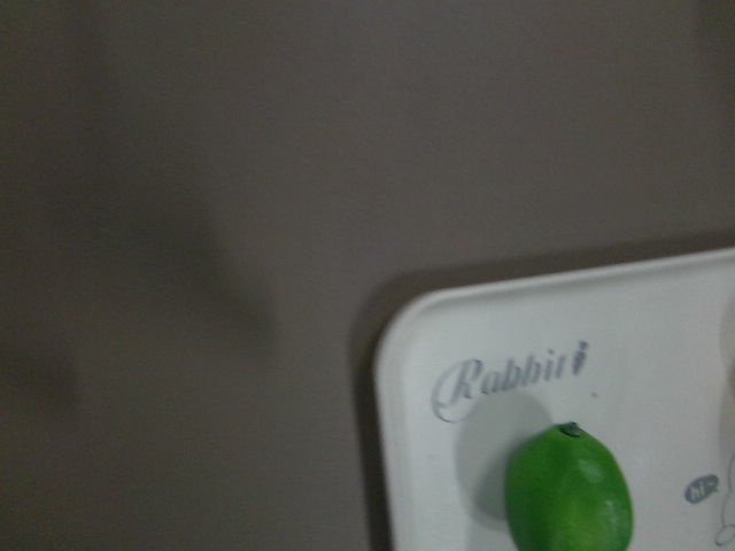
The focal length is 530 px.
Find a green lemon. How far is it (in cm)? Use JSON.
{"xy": [567, 498], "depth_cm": 20.9}
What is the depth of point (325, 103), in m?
0.202
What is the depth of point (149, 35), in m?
0.177
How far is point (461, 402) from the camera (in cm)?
23.5
